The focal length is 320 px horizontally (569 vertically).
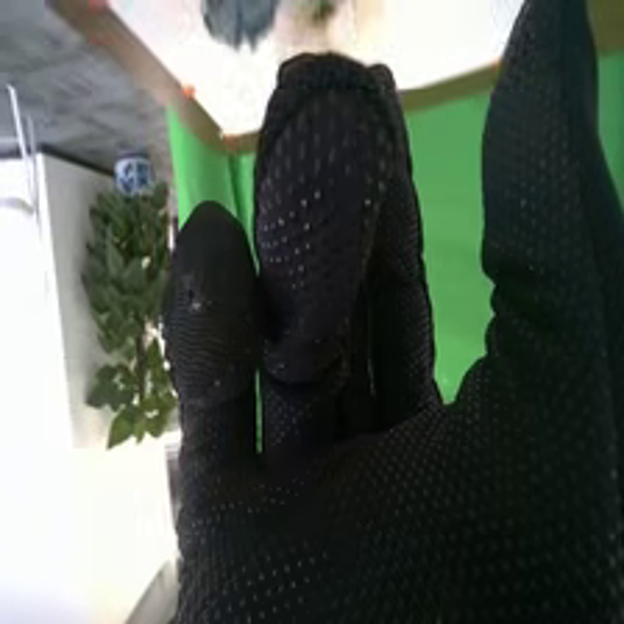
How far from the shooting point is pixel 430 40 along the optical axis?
0.240 metres

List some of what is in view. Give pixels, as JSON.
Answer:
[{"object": "bluish-grey flower", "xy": [240, 18]}]

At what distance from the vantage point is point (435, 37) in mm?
239
